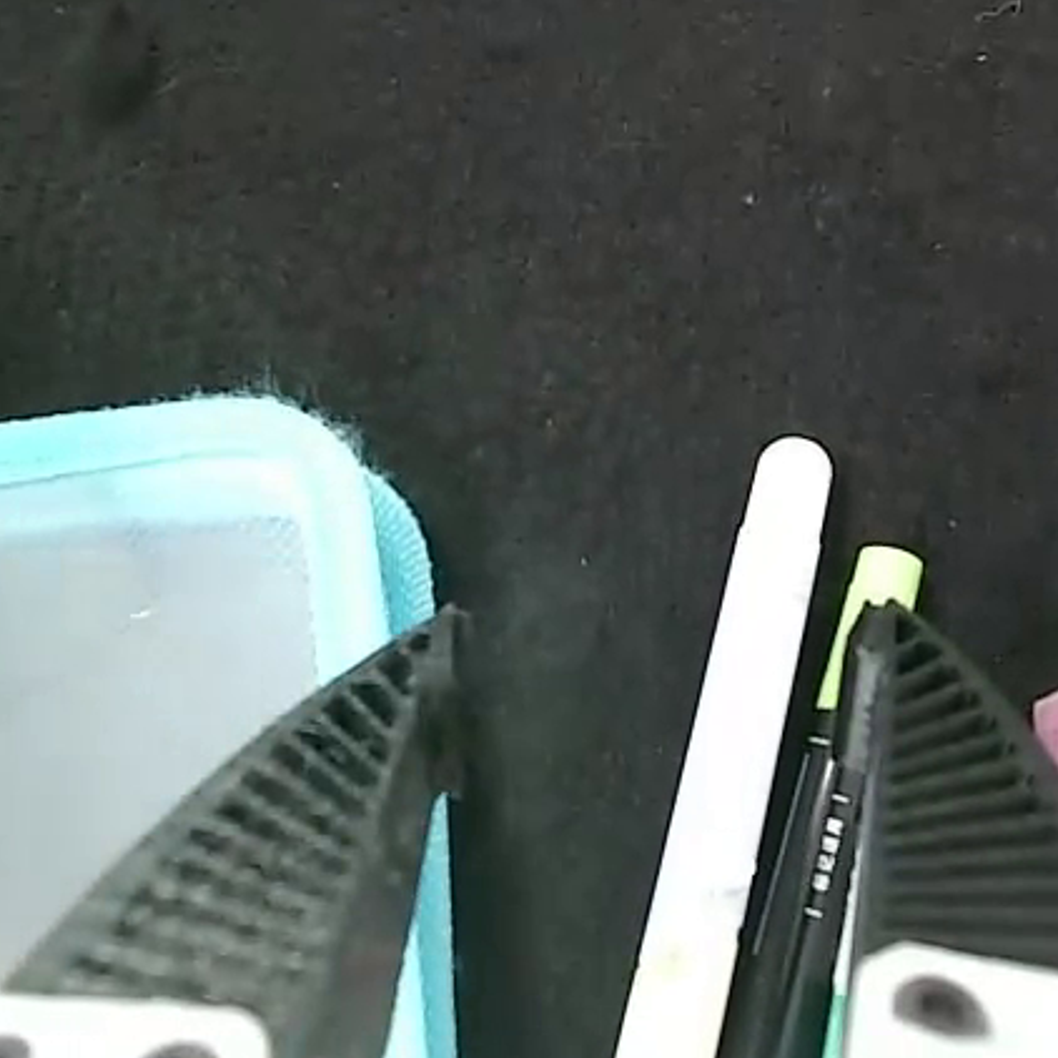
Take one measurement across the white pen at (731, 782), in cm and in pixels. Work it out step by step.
Physical size ≈ 1.2 cm
Edge pixels: (682, 771), (770, 791)
Size in pixels = √((770 - 682)² + (791 - 771)²) = 90 px
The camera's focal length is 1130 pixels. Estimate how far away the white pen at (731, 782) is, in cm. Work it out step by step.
Distance from the camera = focal length × physical size / size in pixels = 1130 × 1.2 / 90 = 15.1 cm
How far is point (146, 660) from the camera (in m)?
0.188
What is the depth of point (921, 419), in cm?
18.0
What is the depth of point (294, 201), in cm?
21.0
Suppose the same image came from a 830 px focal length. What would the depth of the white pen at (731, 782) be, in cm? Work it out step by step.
Distance from the camera = focal length × physical size / size in pixels = 830 × 1.2 / 90 = 11.1 cm
